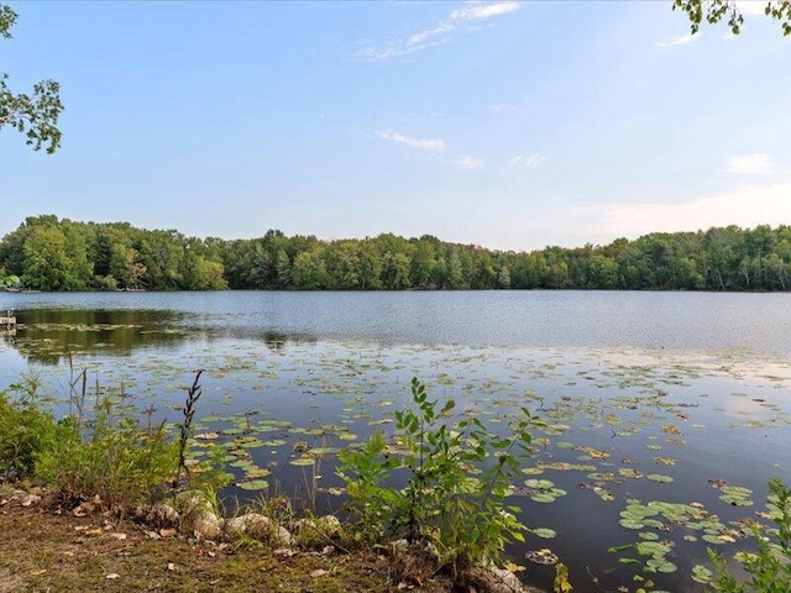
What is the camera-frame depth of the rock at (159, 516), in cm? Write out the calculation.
Opposite edges: (144, 516), (179, 516)
Actual size across the line of sight ≈ 31.6 cm
Apparent size = 179 - 144 = 35 px
Focal length ≈ 510 px
Distance from the camera = focal length * actual size / apparent size = 510 * 31.6 / 35 = 460.5 cm
